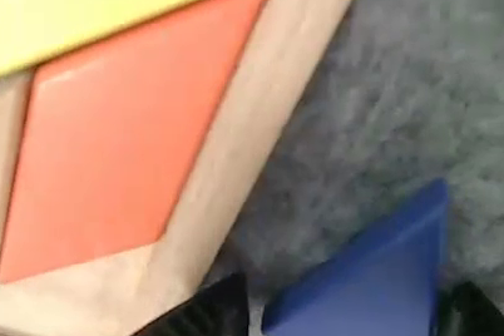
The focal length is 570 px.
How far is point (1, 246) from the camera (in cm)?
10.9
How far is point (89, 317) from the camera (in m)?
0.125
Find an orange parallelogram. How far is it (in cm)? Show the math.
Location: (113, 143)
Edge pixels: (31, 84), (196, 155)
Size in pixels = √((196 - 31)² + (155 - 84)²) = 180 px
Physical size ≈ 2.7 cm
Depth = focal length · physical size / size in pixels = 570 · 2.7 / 180 = 8.6 cm
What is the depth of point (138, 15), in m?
0.077
